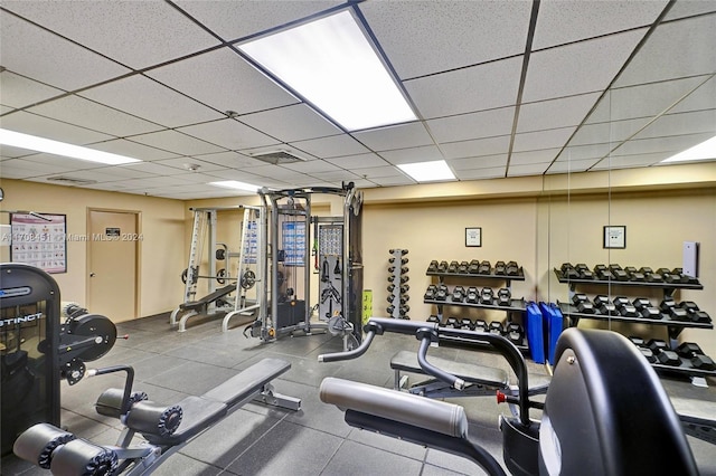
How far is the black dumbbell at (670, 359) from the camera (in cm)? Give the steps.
Endpoints: (656, 356), (680, 359)
Real size ≈ 24.1 cm
Size in pixels = √((680 − 656)² + (359 − 356)²) = 24 px
Focal length ≈ 300 px
Depth = focal length × real size ÷ size in pixels = 300 × 24.1 ÷ 24 = 301.2 cm
